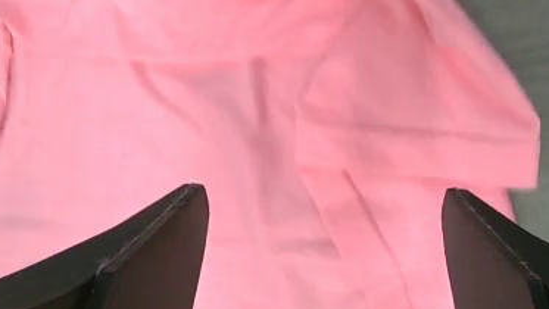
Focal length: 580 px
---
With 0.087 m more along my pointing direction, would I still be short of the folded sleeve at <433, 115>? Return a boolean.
True

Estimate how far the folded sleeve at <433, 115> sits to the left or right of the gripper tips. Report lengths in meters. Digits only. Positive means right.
0.054

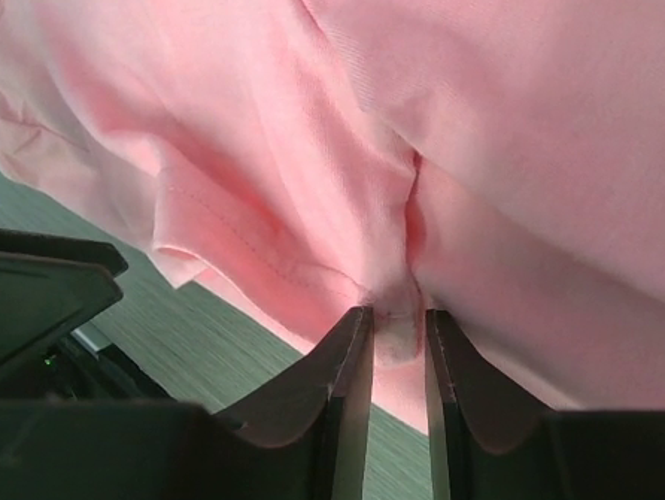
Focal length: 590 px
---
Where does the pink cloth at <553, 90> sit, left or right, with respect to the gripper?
right

